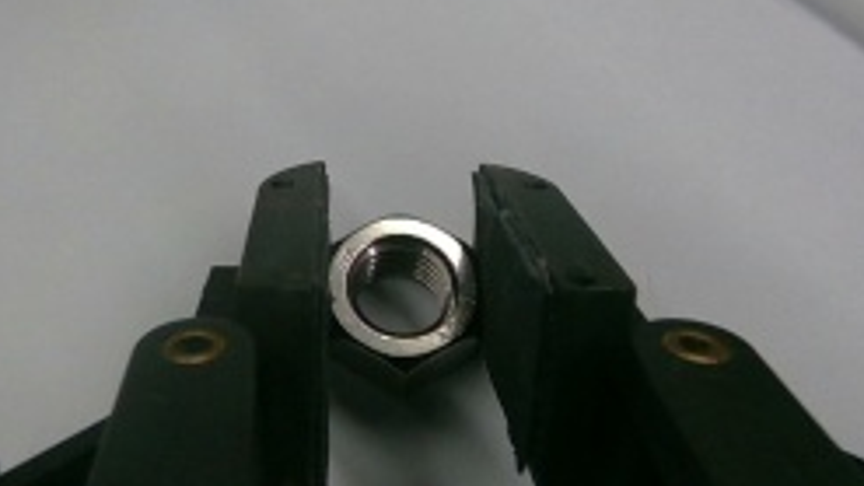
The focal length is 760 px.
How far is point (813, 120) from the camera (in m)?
0.128
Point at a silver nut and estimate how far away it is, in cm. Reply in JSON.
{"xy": [397, 249], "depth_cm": 9.6}
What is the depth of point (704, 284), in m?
0.113
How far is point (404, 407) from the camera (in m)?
0.101
